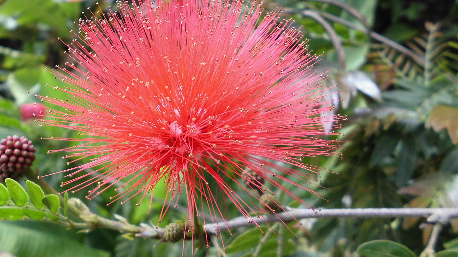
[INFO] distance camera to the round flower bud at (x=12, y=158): 93mm
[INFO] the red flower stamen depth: 98mm
